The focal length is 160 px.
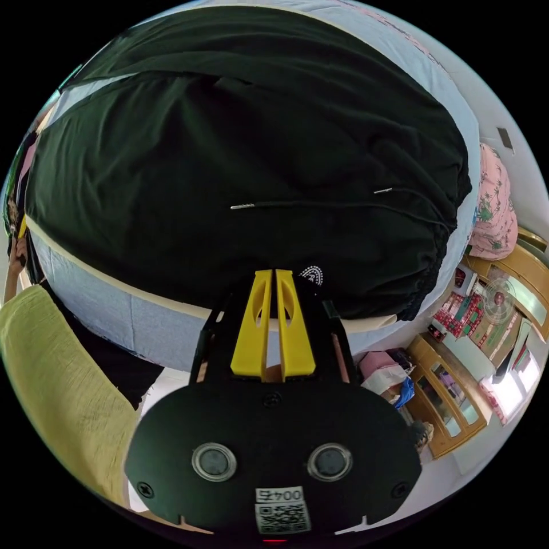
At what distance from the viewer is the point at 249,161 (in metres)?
0.11

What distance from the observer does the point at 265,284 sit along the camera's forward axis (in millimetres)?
108

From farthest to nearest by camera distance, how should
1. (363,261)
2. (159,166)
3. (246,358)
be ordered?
1. (363,261)
2. (159,166)
3. (246,358)

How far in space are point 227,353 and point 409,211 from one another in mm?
215

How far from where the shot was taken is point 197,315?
152 mm

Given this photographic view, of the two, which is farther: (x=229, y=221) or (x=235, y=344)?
(x=229, y=221)

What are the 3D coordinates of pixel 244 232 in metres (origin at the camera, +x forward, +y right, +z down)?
(0.138, -0.026, -0.040)

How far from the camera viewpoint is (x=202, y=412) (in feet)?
0.13

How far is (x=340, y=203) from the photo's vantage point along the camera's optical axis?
0.13 metres

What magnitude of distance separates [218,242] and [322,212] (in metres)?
0.10

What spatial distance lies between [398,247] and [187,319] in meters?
0.27

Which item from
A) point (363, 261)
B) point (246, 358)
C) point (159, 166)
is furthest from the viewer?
point (363, 261)

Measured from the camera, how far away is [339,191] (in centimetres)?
12.5

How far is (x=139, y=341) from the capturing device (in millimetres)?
186

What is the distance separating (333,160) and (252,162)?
0.231 ft

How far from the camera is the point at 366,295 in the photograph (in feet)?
0.57

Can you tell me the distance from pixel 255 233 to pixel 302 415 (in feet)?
0.43

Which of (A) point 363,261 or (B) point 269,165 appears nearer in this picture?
(B) point 269,165

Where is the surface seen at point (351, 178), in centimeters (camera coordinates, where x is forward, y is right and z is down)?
(12.0, 7.2, -9.1)

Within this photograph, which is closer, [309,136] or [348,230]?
[309,136]

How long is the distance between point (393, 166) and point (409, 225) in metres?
0.07

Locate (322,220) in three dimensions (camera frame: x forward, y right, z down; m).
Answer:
(0.137, 0.046, -0.052)

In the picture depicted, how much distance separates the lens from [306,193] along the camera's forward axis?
126 millimetres
